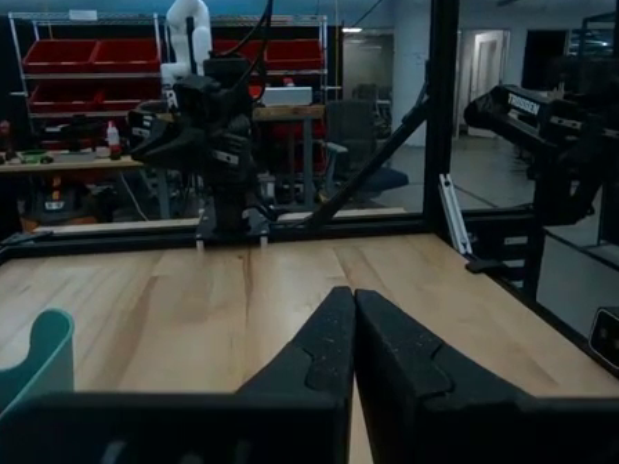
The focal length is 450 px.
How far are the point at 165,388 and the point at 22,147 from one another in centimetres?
340.9

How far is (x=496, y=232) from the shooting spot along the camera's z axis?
2.735ft

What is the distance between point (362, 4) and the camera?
4.878 m

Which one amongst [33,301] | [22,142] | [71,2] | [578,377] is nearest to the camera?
[578,377]

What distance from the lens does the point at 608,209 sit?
3.082 meters

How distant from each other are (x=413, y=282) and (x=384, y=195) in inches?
114.33

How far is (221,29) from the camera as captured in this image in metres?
4.341

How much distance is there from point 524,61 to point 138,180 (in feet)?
14.333

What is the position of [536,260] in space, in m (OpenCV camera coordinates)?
(0.439, 0.055, 0.852)

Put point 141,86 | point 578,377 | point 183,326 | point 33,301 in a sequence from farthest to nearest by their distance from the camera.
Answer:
point 141,86, point 33,301, point 183,326, point 578,377

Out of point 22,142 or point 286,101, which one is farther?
point 22,142

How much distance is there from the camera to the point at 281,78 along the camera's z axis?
12.619 ft

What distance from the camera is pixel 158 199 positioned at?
3322mm

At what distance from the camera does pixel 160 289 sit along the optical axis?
0.619 metres

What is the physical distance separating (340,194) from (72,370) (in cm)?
60.4

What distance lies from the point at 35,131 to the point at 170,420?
3.979 m

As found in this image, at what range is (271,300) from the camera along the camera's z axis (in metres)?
0.577

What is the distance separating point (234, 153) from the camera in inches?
23.67

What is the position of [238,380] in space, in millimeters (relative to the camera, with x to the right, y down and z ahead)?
(-66, 138, 416)

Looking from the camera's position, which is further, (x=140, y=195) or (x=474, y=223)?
(x=140, y=195)

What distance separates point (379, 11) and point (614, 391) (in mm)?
5147

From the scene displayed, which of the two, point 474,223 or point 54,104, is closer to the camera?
point 474,223

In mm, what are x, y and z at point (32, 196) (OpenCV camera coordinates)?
(-1775, -226, 2882)
